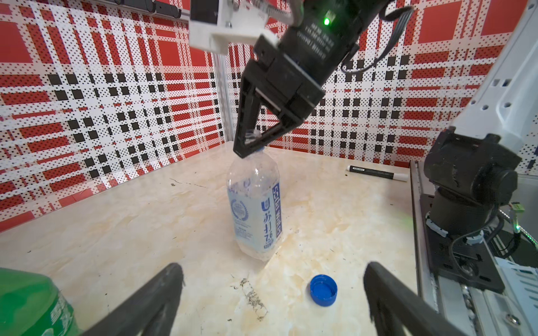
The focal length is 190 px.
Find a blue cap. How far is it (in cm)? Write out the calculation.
Location: (323, 289)
Edge pixels: (309, 290), (337, 290)
Apparent size = 337 - 309 = 28 px
Actual size ~ 3.3 cm
Distance = focal length * actual size / apparent size = 190 * 3.3 / 28 = 22.4 cm
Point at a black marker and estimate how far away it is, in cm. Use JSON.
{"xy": [377, 172], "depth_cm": 49.9}
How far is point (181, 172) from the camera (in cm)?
60.1
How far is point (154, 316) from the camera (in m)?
0.072
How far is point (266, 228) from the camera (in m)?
0.229
